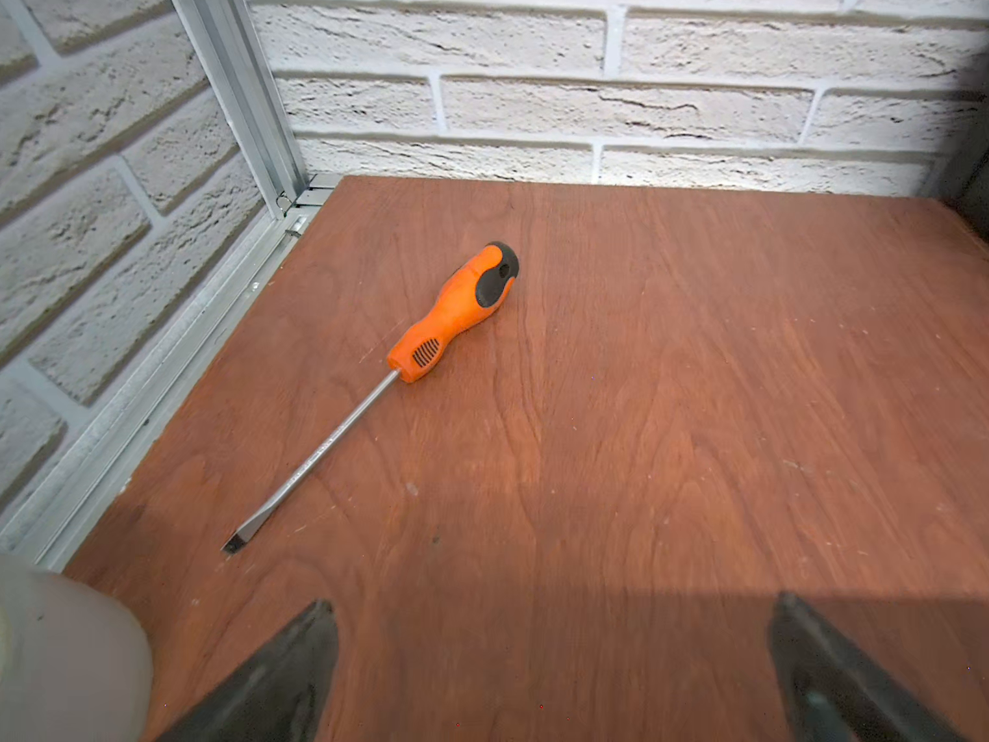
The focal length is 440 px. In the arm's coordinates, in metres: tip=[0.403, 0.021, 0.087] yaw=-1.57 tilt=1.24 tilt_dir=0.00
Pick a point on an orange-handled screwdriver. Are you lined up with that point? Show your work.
Orange-handled screwdriver: pixel (456, 312)
Spot straight below the gripper: (557, 690)
Offset right in the image ≈ -0.056 m
Offset up in the image ≈ 0.163 m
Image right, in the arm's axes = (cos(yaw), sin(yaw)) = (cos(-1.57), sin(-1.57)) = (0.001, -1.000)
Image up, in the arm's axes = (-sin(yaw), cos(yaw)) = (1.000, 0.001)
Move = offset right × image right + offset up × image up = -0.056 × (0.001, -1.000) + 0.163 × (1.000, 0.001) = (0.163, 0.056) m
Target = tip + move = (0.403, 0.021) + (0.163, 0.056) = (0.566, 0.077) m
Length of the move = √(0.163² + 0.056²) = 0.172 m
Lined up (within 0.02 m)? 0.172 ≥ 0.02, so no
